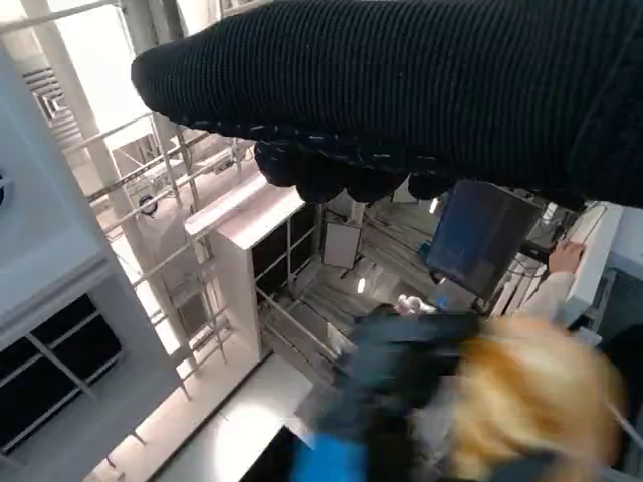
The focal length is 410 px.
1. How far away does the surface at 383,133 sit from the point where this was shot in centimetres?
Roughly 6.4 centimeters.
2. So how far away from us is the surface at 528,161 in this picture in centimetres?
Somewhere near 5.6 centimeters.
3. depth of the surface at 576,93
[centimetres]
The camera is 5.0 centimeters from the surface at 576,93.
